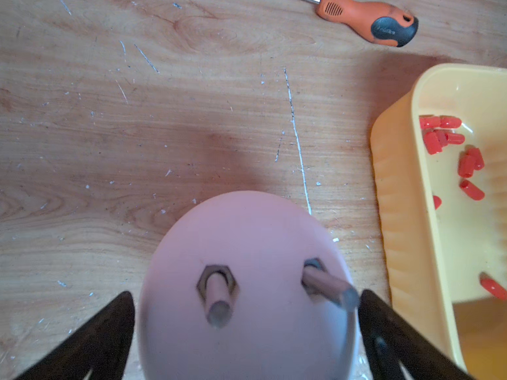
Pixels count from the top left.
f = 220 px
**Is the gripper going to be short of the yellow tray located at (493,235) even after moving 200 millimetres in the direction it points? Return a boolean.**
false

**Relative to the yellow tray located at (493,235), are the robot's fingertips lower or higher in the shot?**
lower

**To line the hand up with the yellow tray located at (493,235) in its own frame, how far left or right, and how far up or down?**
right by 10.5 inches, down by 2.8 inches

